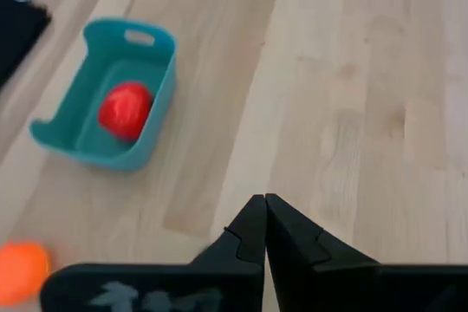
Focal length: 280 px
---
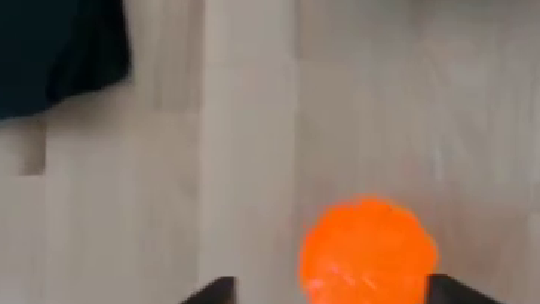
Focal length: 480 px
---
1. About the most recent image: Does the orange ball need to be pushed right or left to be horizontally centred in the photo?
left
